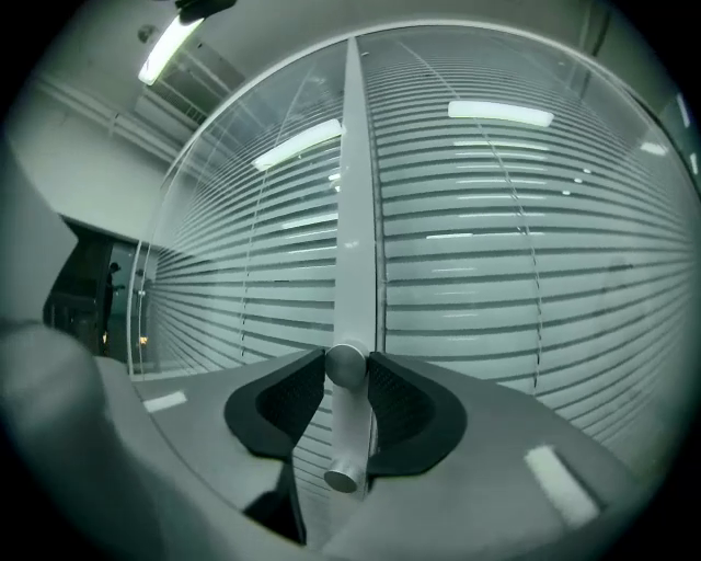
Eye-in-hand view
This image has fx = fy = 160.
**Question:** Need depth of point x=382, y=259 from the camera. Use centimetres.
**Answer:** 14.5

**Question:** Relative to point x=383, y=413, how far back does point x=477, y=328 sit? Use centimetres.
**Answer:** 2.4

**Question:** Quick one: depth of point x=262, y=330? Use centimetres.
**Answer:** 19.0

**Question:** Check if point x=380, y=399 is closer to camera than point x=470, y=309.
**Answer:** Yep.

